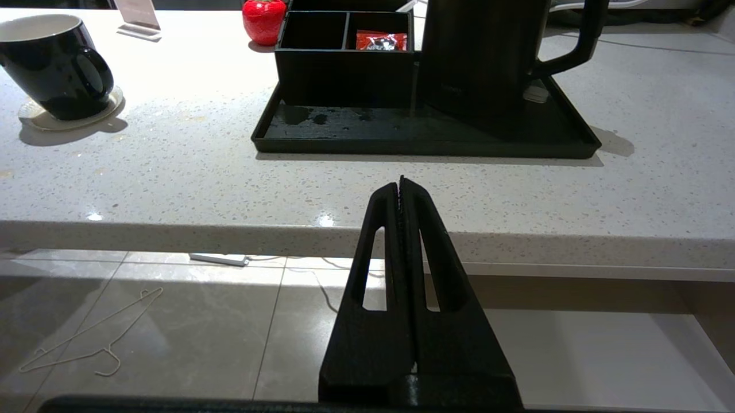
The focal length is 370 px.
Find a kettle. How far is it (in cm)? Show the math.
Pixel: (480, 65)
Edges: (420, 59), (588, 59)
Apparent size = 588 - 420 = 168 px
Real size ≈ 17.0 cm
Depth = focal length * real size / apparent size = 370 * 17.0 / 168 = 37.4 cm
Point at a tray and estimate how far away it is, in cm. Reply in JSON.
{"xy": [544, 132], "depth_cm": 38.2}
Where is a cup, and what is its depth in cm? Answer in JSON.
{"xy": [52, 62], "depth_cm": 37.6}
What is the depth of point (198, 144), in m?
0.381
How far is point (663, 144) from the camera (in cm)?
38.2
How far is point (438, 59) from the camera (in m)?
0.402
